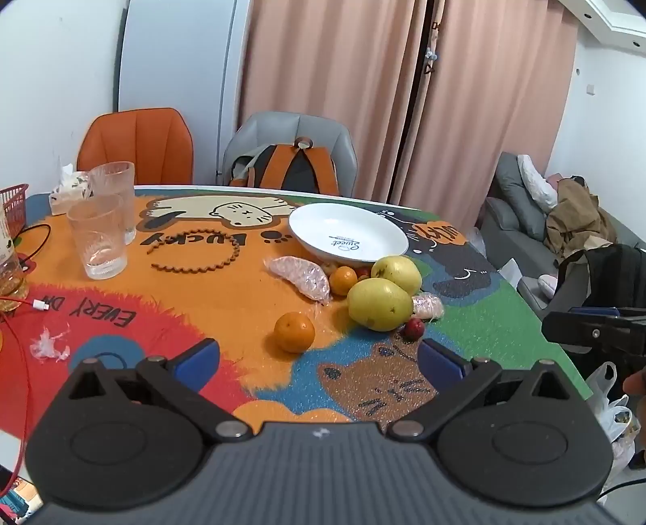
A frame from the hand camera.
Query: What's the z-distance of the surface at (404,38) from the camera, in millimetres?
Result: 1293 millimetres
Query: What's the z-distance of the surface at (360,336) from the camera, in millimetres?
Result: 348 millimetres
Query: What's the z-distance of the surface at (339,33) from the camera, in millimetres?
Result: 1286 millimetres
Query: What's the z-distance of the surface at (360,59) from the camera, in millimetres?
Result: 1385 millimetres
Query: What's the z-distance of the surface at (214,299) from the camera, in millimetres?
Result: 357 millimetres
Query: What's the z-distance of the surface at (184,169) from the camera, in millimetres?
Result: 1035 millimetres
